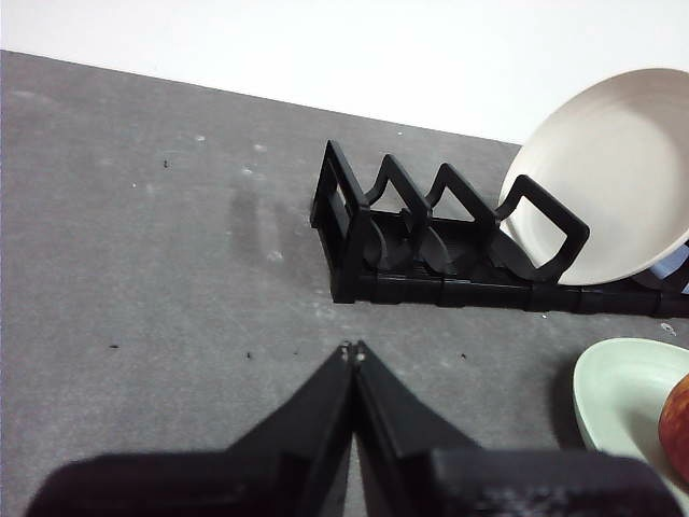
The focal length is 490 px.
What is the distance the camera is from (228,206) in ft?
1.42

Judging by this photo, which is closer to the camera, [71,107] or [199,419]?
[199,419]

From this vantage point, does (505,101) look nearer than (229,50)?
No

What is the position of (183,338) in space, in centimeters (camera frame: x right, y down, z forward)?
(-10.0, 4.7, 28.9)

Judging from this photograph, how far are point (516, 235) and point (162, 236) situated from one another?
327 mm

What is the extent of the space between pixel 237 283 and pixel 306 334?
0.215 ft

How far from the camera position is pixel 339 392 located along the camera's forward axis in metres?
0.10

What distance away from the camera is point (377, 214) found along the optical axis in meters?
0.46

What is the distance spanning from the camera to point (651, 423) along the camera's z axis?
0.32 meters

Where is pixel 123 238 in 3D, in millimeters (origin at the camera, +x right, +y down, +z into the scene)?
(-165, -15, 355)

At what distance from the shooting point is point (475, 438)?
282 mm

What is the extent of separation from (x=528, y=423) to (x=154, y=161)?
0.39m

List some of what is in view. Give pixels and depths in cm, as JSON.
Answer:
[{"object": "rack", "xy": [431, 253], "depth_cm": 40.8}]

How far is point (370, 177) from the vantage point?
22.43 inches

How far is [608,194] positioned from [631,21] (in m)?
0.50

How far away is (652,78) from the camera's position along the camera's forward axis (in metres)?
0.42

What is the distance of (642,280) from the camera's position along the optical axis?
0.47 m

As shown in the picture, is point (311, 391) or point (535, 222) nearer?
point (311, 391)
